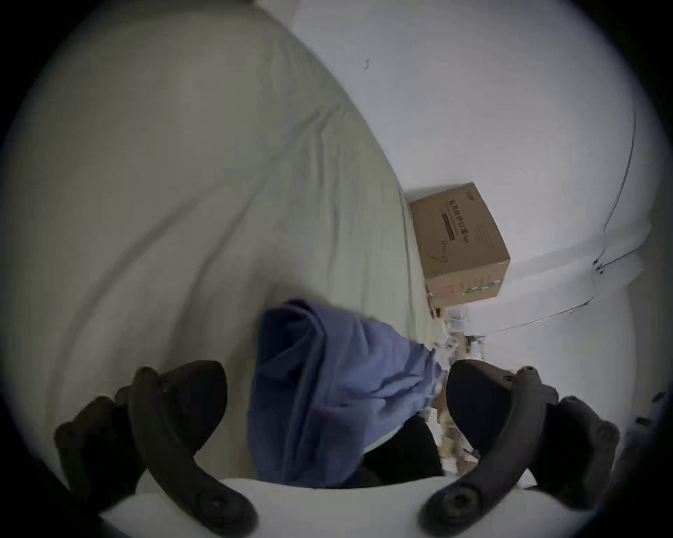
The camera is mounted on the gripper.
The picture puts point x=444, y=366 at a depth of eighty-five centimetres.
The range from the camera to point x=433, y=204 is one hundred eighteen centimetres.
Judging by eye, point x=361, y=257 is thirty centimetres from the camera.
